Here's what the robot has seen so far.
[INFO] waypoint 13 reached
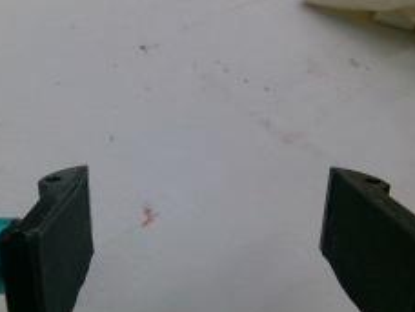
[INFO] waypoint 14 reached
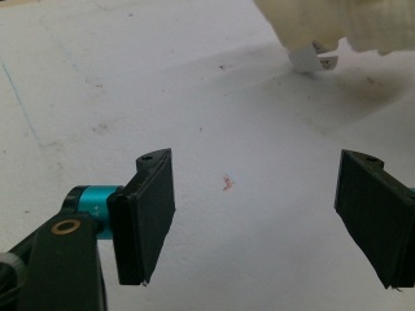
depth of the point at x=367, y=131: 22.0 cm
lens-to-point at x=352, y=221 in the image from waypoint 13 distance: 9.4 cm
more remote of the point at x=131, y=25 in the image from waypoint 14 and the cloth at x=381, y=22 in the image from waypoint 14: The point at x=131, y=25 in the image from waypoint 14
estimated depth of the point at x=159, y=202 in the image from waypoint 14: 9.0 cm
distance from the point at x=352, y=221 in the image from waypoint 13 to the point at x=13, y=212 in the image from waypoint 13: 14.9 cm
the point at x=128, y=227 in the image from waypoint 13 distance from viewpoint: 17.8 cm
